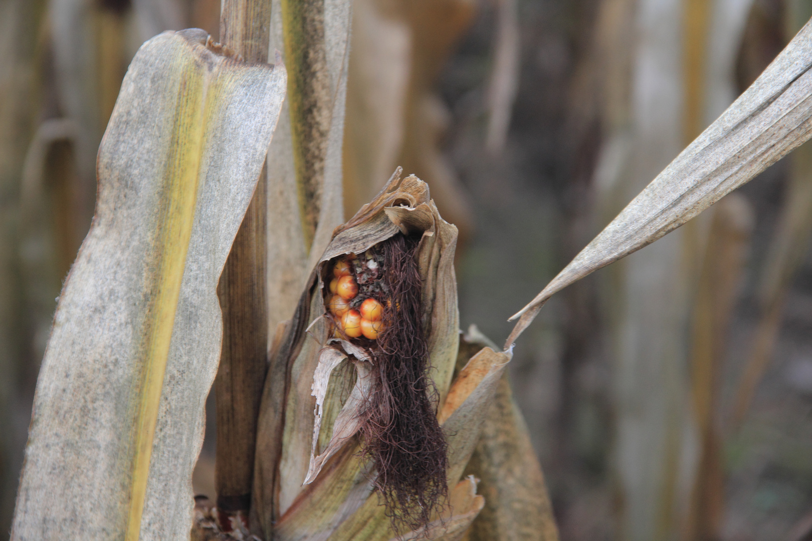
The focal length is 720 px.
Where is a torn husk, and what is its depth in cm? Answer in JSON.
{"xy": [369, 360], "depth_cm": 28.6}
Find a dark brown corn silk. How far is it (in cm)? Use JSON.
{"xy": [402, 394], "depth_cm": 28.9}
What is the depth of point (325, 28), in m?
0.33
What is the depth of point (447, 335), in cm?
29.5
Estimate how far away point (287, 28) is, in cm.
33.5
